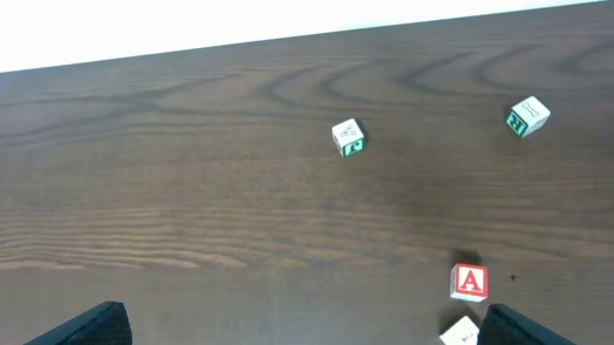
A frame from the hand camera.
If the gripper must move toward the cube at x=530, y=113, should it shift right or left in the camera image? right
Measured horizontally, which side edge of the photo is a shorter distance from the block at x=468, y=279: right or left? right
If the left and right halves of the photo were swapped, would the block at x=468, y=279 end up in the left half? yes
